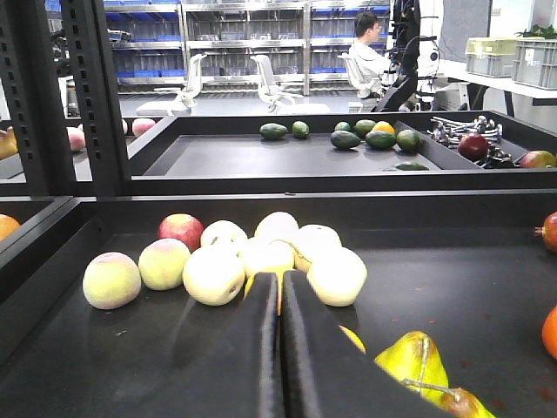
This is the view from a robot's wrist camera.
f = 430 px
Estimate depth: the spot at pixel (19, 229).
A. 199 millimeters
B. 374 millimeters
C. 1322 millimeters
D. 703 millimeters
D. 703 millimeters
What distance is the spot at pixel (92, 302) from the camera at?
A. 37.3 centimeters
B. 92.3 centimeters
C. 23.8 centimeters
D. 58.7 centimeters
D. 58.7 centimeters
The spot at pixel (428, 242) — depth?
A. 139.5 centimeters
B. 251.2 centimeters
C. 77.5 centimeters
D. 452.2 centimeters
C. 77.5 centimeters
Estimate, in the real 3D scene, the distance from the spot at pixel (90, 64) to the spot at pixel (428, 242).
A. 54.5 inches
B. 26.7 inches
B. 26.7 inches
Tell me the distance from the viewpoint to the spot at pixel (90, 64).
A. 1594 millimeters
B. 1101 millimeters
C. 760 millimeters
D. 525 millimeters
C. 760 millimeters
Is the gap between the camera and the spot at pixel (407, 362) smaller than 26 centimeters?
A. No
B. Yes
A. No
